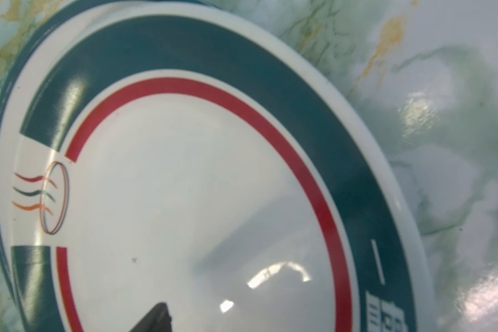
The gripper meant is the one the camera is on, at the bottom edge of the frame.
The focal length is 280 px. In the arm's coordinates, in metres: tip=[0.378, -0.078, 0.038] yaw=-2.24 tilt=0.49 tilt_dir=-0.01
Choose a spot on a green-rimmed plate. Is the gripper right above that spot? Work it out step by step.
Green-rimmed plate: pixel (187, 192)
Going straight down, the gripper lands at: (288, 293)
Gap right in the image ≈ -0.042 m
Gap up in the image ≈ 0.034 m
Image right, in the arm's axes = (cos(yaw), sin(yaw)) = (cos(-2.24), sin(-2.24)) = (-0.620, -0.784)
Image up, in the arm's axes = (-sin(yaw), cos(yaw)) = (0.784, -0.620)
Move = gap right × image right + gap up × image up = -0.042 × (-0.620, -0.784) + 0.034 × (0.784, -0.620) = (0.053, 0.012) m
New position = tip + move = (0.378, -0.078) + (0.053, 0.012) = (0.431, -0.066) m
Length of the move = √(0.053² + 0.012²) = 0.054 m
Lined up (within 0.02 m)? 0.054 ≥ 0.02, so no
